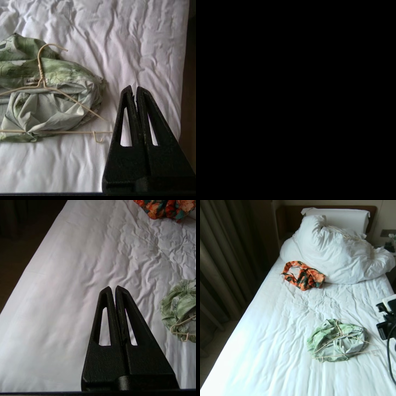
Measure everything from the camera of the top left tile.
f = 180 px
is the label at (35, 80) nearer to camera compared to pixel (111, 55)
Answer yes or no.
Yes.
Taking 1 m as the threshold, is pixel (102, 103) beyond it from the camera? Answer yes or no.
No.
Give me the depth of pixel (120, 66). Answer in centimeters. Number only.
57.3
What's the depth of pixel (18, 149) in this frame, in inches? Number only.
16.9
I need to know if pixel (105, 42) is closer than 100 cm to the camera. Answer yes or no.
Yes.
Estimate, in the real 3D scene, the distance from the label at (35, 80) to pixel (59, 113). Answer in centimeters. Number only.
9.6
